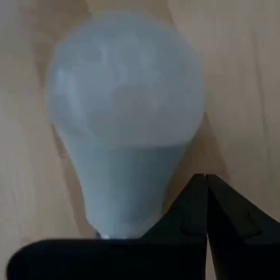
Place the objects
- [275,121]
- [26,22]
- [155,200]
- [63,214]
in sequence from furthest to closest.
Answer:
[26,22]
[63,214]
[155,200]
[275,121]

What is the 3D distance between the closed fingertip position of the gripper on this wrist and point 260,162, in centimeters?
3.1

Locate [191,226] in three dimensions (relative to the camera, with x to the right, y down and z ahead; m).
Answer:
(0.013, 0.022, 0.062)

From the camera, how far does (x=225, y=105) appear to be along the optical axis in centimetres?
12.2

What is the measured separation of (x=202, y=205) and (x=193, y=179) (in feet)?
0.078

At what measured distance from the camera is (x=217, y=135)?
0.122 meters

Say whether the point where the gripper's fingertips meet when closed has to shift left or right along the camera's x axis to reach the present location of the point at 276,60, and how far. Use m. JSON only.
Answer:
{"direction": "right", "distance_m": 0.038}

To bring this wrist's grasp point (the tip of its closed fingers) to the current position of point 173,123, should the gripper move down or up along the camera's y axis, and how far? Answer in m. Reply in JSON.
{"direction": "up", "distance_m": 0.028}

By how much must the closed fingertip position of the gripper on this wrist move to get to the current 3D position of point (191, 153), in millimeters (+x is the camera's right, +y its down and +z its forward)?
(-1, -13, 21)

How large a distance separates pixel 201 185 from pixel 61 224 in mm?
99

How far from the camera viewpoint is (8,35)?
18.9 centimetres

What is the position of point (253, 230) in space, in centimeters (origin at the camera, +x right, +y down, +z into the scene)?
(2.7, 2.2, 5.7)

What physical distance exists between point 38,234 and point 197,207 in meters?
0.122

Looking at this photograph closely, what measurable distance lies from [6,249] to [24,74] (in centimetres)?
11.1

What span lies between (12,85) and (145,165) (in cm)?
11.4

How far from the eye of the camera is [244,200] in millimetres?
75

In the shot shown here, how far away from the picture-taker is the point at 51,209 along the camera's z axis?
0.517 feet

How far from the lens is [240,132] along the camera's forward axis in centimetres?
11.8

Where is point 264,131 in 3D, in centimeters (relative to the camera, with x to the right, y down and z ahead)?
(6.0, -0.4, 11.3)

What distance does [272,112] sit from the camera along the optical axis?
112 millimetres

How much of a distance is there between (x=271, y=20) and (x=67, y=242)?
0.132 metres

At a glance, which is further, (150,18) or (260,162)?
(150,18)

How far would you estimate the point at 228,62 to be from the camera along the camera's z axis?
0.404 ft

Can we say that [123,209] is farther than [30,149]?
No

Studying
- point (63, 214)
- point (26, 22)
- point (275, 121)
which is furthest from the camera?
point (26, 22)

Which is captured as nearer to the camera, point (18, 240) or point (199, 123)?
point (199, 123)

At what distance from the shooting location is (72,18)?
167 mm
